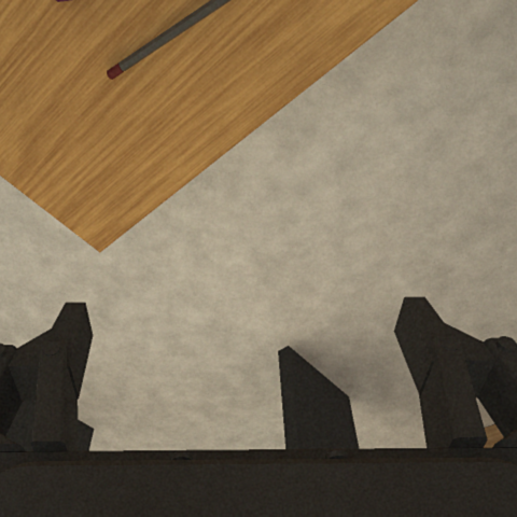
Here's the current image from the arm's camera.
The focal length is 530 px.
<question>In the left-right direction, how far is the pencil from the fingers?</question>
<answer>3.9 cm left</answer>
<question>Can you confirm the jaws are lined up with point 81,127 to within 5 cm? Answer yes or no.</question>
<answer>no</answer>
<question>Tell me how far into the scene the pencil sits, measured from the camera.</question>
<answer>36.3 cm</answer>
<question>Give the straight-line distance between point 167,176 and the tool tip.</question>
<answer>29.3 cm</answer>
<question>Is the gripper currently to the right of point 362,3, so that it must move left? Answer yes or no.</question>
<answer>no</answer>
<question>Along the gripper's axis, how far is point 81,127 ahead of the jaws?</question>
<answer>27.3 cm</answer>
